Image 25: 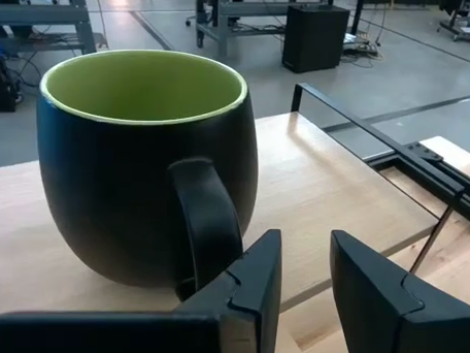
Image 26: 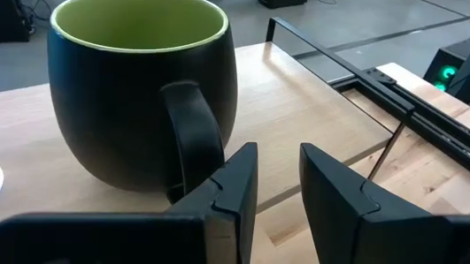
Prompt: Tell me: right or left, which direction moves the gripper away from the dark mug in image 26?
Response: right

